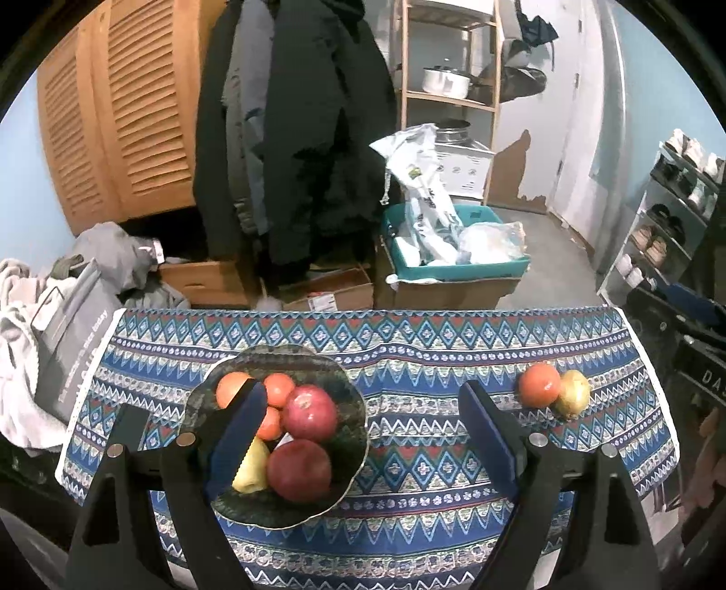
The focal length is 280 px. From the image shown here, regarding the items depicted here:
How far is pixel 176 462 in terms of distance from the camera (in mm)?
58

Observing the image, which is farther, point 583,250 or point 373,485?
point 583,250

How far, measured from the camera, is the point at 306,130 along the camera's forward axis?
462mm

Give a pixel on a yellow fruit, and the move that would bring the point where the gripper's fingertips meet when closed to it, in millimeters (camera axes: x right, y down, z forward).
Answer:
(252, 472), offset (-117, 144, 114)

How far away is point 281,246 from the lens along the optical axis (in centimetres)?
60.9

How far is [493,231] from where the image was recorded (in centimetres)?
61.9

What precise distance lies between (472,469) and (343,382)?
0.200 metres

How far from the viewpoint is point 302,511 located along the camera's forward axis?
0.732 ft

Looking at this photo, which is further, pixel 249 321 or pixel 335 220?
pixel 335 220

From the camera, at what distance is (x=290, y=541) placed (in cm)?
22.1

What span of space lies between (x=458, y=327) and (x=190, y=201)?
2.422ft

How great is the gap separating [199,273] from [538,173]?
79.00 inches

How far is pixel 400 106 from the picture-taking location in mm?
632

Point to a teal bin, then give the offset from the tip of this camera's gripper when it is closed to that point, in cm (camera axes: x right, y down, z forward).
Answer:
(458, 268), offset (21.7, -11.8, 45.7)

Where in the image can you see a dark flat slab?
(129,422)

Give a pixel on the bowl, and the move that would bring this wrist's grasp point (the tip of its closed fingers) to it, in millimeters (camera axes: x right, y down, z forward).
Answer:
[350, 468], offset (-12, 138, 132)

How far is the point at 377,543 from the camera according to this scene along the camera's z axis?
22.1 cm

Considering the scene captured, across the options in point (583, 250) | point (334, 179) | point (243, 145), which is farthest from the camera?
point (583, 250)

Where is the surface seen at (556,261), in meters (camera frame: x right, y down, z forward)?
(1.080, -0.247, 1.256)

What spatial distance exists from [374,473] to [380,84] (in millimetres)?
807

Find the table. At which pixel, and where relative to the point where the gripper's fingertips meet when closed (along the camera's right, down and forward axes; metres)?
(409, 345), offset (0.069, 0.022, 0.263)

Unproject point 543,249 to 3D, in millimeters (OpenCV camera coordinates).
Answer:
(1044, -325, 1327)
